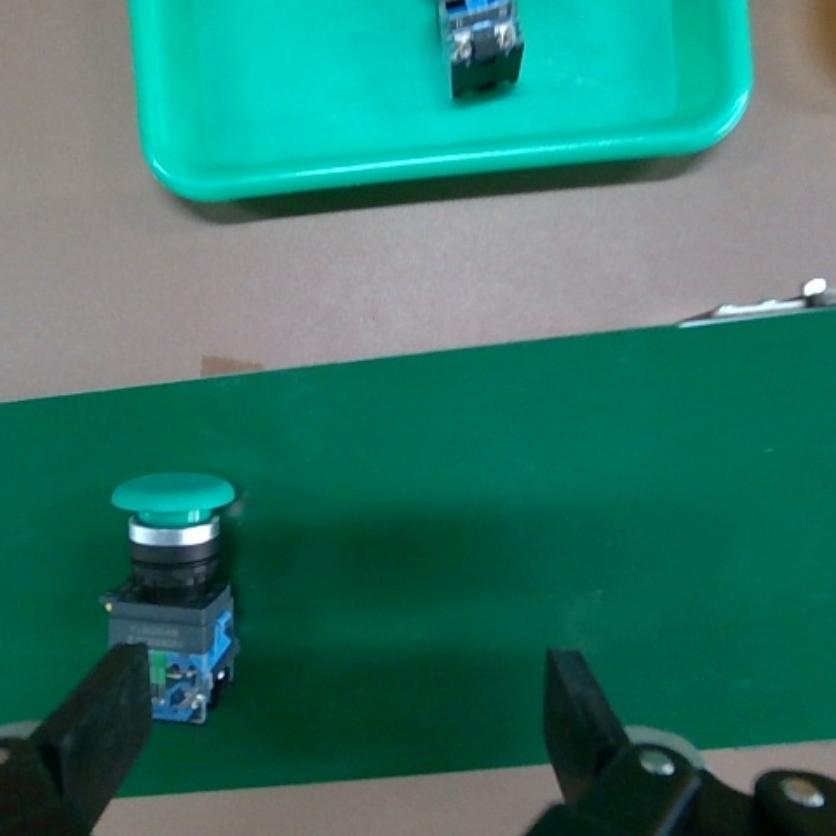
Prompt: Imagine arms parked at each side of the frame. Which arm, right or left, would need to stretch less to reach the green button at (168, 500)?
A. right
B. left
Response: B.

Prompt: With pixel columns counted from the left edge, is the green tray at (263, 96)'s column minus the centre column negative or positive?
A. negative
B. positive
Response: A.

Prompt: Counting everything to the gripper's left as seen by the camera, is the green button at (168, 500) one of the things counted?
A. no
B. yes
Response: B.

